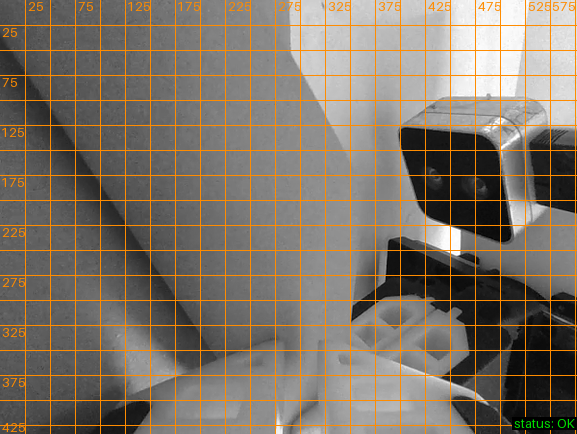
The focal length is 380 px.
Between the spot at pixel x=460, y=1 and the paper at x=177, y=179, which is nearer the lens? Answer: the paper at x=177, y=179
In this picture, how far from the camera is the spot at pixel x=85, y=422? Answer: approximately 69 mm
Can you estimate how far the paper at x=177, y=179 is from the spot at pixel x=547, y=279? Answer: approximately 137 mm
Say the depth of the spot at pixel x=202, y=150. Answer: approximately 66 mm
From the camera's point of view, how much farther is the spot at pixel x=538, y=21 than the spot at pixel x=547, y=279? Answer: approximately 382 mm
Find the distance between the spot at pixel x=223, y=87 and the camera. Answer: approximately 64 mm
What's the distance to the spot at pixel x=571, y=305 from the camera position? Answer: approximately 127 mm
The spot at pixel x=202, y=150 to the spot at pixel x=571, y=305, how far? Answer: approximately 133 mm
